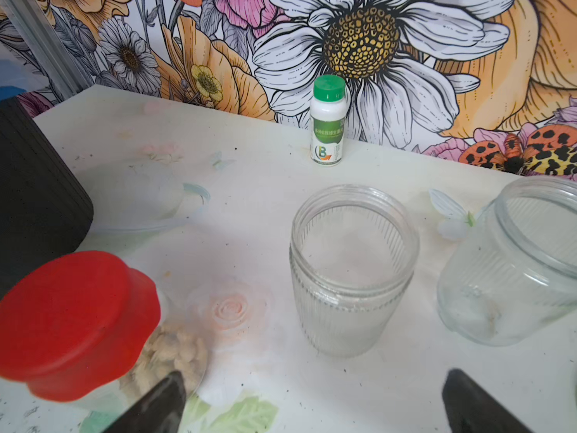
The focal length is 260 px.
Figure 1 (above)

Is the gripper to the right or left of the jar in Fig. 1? Right
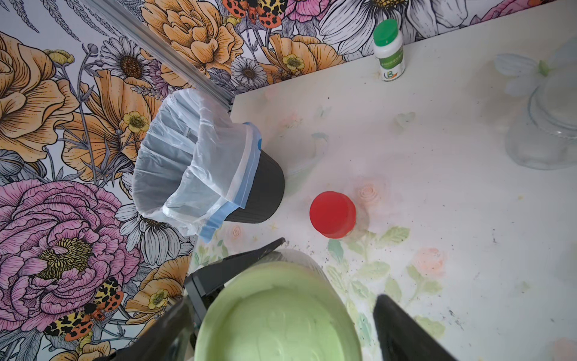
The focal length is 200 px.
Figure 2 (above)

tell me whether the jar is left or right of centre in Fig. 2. Right
